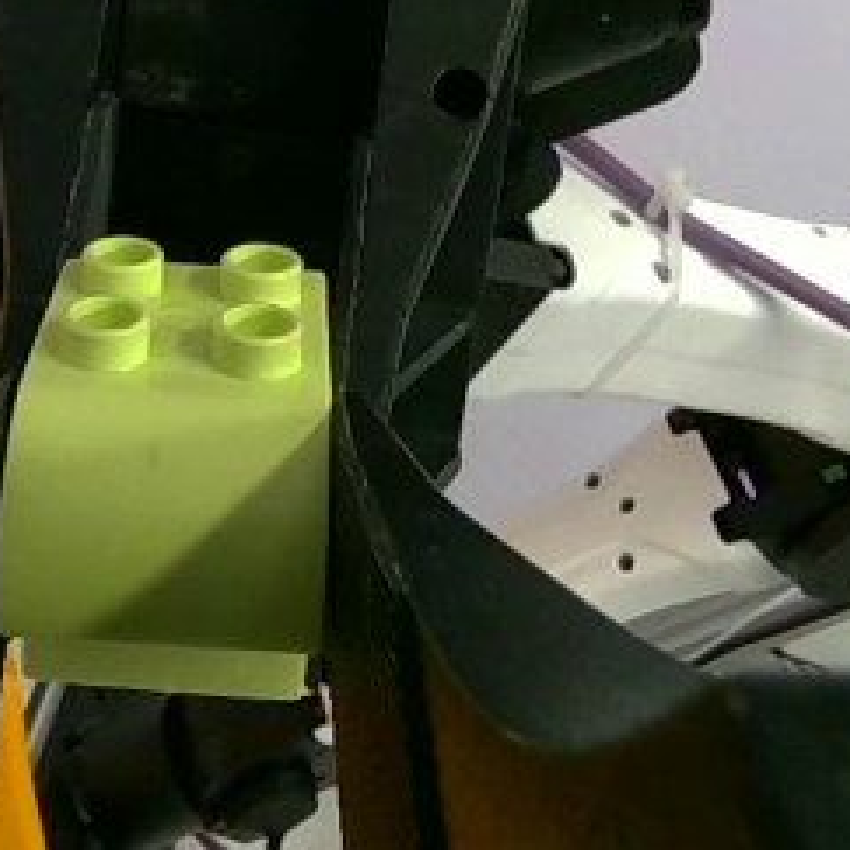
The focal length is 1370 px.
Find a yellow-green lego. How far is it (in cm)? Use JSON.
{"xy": [162, 568], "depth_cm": 13.2}
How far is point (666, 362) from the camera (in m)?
0.411
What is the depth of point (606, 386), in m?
0.413
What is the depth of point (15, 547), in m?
0.131
